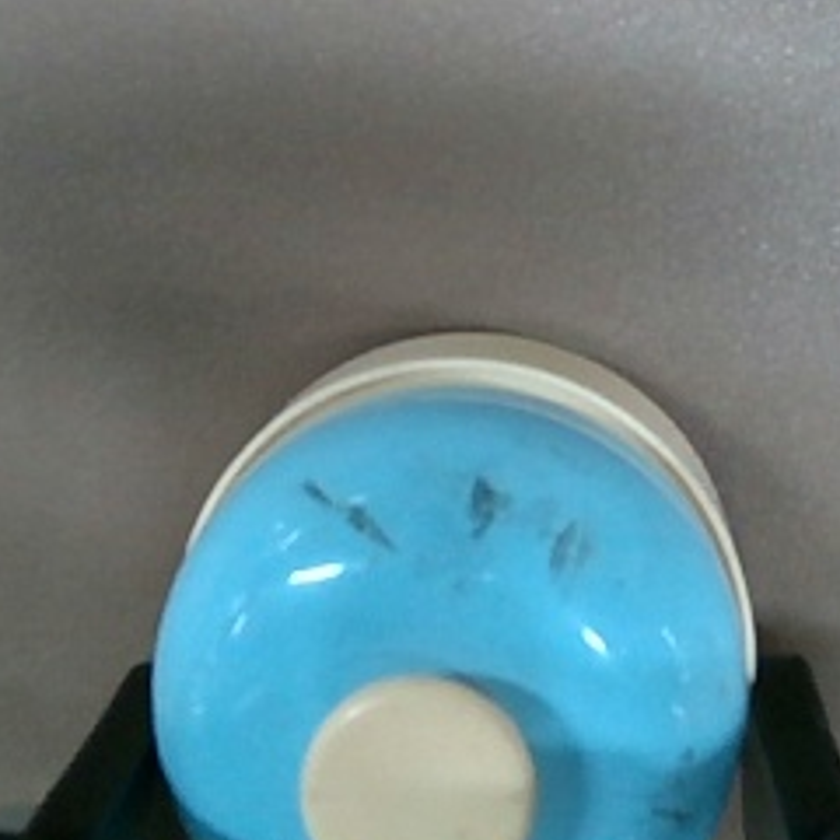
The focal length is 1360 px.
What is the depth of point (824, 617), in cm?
15.5
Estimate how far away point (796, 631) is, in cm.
15.5
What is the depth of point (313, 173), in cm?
15.3
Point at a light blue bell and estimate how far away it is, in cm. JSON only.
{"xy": [449, 691], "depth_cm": 11.2}
